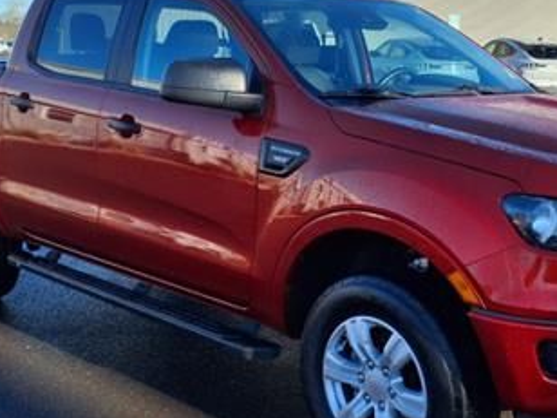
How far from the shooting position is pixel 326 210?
3.32 m

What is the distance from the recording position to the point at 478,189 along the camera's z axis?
9.59ft

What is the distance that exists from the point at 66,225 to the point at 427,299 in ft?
7.23

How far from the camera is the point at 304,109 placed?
348 cm

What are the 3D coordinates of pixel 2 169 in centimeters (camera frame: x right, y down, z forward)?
(-150, -22, 510)

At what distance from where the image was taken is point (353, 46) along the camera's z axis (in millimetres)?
4118

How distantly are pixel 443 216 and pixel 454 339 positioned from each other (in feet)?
1.45

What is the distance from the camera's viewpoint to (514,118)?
3.42m

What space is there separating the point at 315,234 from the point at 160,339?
1966 mm

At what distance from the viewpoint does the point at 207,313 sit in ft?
15.0

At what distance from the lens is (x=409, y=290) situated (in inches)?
126

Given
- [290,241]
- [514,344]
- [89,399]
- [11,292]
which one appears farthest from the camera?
[11,292]

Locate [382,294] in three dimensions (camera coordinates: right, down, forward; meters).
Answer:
(0.37, 0.30, 3.21)

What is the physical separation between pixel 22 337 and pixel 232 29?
2234mm

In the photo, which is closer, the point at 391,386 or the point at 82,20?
the point at 391,386

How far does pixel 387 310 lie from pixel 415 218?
0.36m

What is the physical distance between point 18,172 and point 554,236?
312 centimetres

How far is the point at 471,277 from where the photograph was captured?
2920 millimetres

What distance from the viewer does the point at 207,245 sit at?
3860mm

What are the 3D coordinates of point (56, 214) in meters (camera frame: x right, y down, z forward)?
(-1.12, 0.03, 4.72)

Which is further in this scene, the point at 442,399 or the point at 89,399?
the point at 89,399

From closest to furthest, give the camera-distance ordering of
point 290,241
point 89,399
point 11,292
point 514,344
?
point 514,344, point 290,241, point 89,399, point 11,292

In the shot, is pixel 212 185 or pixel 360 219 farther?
pixel 212 185
